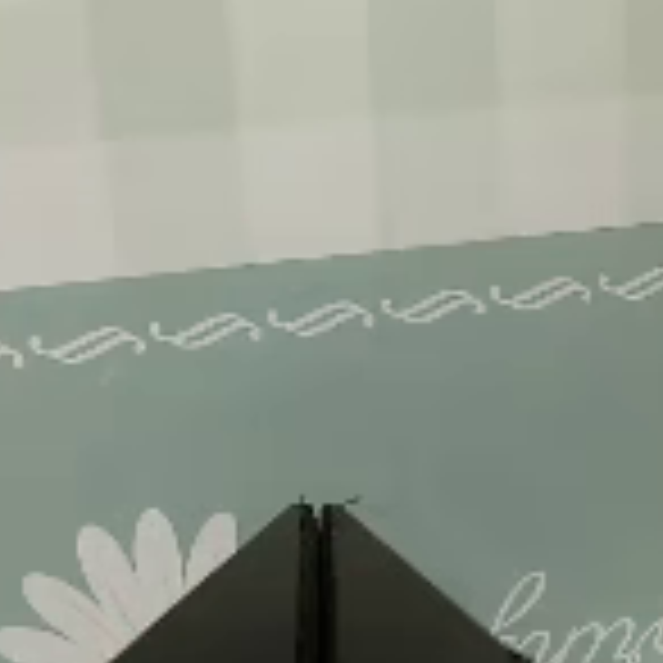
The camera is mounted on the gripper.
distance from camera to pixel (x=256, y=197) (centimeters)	32.2
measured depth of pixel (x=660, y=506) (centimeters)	35.9
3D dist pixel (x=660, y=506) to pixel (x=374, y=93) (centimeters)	16.4
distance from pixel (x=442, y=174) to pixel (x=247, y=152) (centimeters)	5.9
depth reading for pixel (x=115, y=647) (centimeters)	33.8
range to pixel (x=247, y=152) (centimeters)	32.0
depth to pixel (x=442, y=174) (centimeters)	33.0
